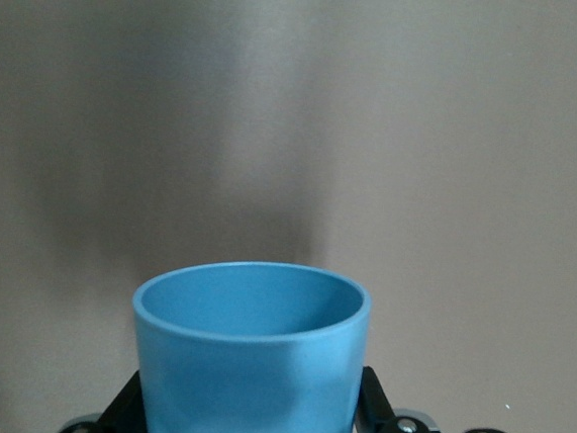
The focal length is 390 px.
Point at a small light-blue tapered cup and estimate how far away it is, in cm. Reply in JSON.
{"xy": [251, 346], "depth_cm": 11.1}
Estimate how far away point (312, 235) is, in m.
0.217
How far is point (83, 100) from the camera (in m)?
0.192
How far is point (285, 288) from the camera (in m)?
0.178
